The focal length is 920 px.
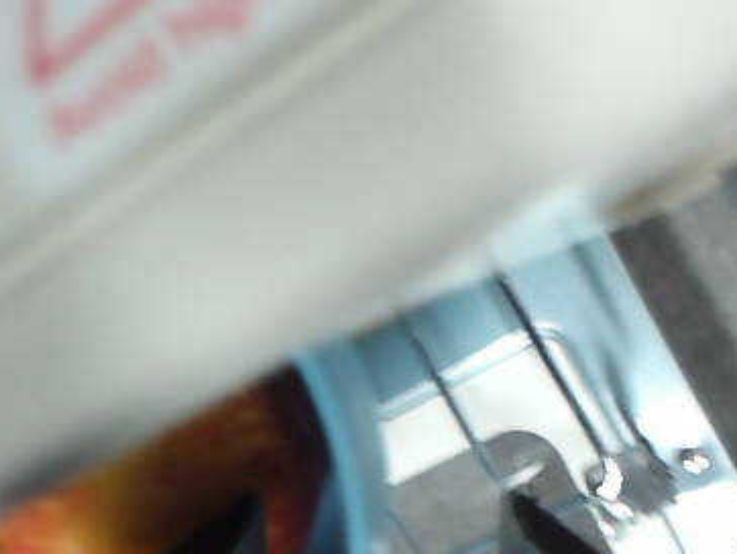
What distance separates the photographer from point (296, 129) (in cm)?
4.6

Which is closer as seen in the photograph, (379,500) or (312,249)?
(312,249)

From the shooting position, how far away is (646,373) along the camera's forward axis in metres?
0.201

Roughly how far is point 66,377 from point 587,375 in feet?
0.553

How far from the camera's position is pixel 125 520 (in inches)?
4.83

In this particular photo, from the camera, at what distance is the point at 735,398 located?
9.17 inches

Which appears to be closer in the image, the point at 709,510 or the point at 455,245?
the point at 455,245

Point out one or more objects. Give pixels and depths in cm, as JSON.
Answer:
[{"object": "cream-white oven", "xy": [330, 96], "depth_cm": 4.5}, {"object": "red-orange apple", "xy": [78, 538], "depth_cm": 12.1}]

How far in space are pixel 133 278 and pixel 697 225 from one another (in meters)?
0.208

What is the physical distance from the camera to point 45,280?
5.1 centimetres

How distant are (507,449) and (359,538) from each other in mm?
99

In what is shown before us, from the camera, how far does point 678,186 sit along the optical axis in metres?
0.093

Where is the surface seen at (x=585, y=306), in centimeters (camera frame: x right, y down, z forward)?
(4.9, 0.7, 20.5)

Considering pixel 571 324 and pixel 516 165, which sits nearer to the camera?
pixel 516 165

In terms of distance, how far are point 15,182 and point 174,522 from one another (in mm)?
85

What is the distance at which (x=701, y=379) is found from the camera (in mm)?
236

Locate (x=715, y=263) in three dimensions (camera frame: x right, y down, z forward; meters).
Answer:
(0.088, -0.003, 0.232)

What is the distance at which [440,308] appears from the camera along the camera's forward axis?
219mm
